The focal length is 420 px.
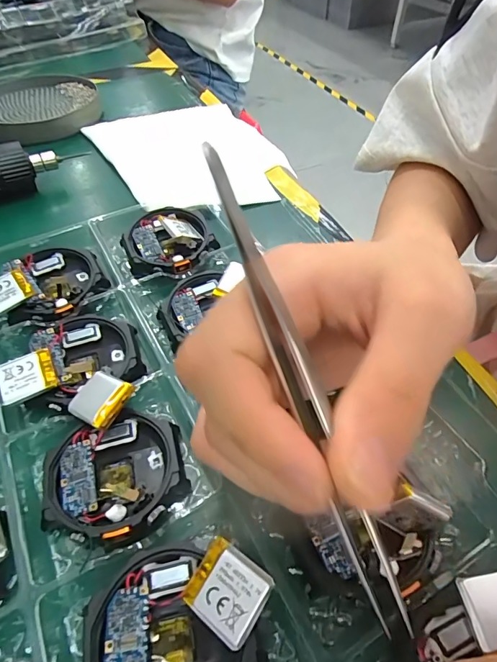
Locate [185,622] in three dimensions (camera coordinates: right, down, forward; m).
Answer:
(-0.020, 0.094, 0.138)

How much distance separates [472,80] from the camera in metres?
0.21

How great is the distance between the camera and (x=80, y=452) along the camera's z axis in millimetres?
166

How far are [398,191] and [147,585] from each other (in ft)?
0.80

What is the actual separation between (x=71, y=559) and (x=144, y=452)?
4.4 centimetres

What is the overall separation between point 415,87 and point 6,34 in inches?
18.63

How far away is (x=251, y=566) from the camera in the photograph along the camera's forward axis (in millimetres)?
134

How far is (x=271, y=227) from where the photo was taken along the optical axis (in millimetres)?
280

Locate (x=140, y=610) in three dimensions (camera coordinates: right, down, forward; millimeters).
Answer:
(-34, 88, 134)

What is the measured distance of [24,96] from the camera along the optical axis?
0.40 metres

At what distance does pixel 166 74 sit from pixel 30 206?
27.0 centimetres

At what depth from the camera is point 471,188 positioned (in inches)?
9.67

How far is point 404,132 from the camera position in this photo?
0.893 ft

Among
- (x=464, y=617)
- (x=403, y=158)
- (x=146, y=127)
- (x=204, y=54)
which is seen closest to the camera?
(x=464, y=617)

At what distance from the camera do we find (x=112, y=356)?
8.06 inches

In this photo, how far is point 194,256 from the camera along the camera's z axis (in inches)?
9.44

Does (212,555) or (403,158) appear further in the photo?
(403,158)

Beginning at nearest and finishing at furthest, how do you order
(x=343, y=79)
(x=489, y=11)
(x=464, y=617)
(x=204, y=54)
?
(x=464, y=617)
(x=489, y=11)
(x=204, y=54)
(x=343, y=79)

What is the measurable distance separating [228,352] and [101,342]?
12.7cm

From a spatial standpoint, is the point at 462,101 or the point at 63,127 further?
the point at 63,127

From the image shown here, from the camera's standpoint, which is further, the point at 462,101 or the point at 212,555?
the point at 462,101

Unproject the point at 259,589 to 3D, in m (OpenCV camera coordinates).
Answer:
(0.003, 0.078, 0.129)

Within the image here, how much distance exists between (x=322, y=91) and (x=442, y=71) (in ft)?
7.90
